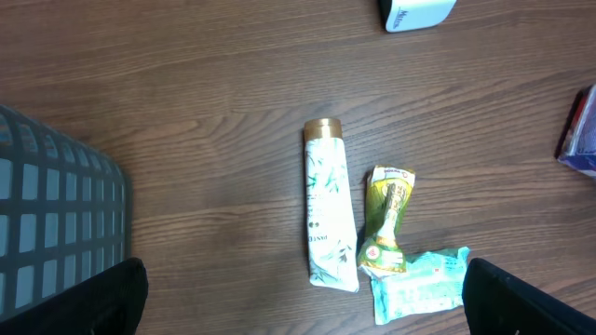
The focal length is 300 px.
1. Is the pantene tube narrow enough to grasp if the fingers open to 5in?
yes
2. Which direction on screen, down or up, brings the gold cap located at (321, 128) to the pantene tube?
down
